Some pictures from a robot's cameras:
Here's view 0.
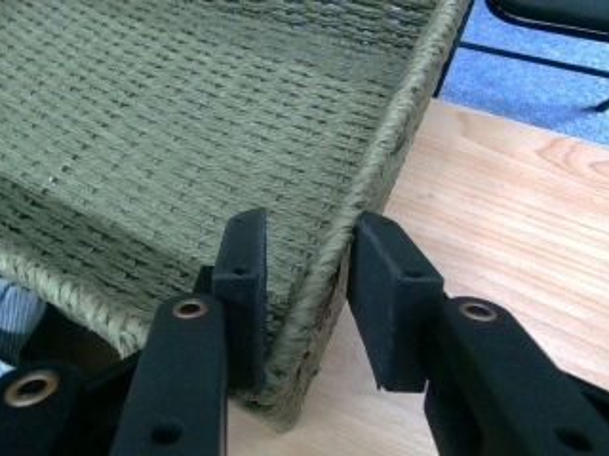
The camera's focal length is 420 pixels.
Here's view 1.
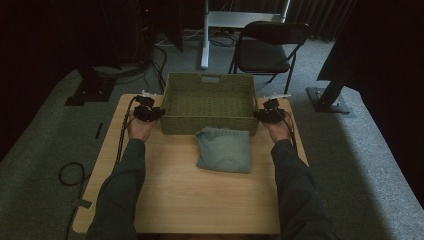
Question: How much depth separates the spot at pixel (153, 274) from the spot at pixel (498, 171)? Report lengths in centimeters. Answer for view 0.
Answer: Subtracting the depth of the spot at pixel (153, 274) from that of the spot at pixel (498, 171) gives 5 centimetres.

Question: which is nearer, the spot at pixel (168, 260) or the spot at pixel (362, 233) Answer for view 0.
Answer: Weighing the spot at pixel (168, 260) against the spot at pixel (362, 233) for camera distance, the nearer is the spot at pixel (362, 233).

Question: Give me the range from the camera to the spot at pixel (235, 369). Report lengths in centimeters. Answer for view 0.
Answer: The spot at pixel (235, 369) appears at a camera distance of 8 centimetres.

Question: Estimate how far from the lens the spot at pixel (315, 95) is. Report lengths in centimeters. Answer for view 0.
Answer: By my estimate, the spot at pixel (315, 95) is 28 centimetres from the camera.

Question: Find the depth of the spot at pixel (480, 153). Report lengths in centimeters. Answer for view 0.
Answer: The scene depth at the spot at pixel (480, 153) is 26 centimetres.

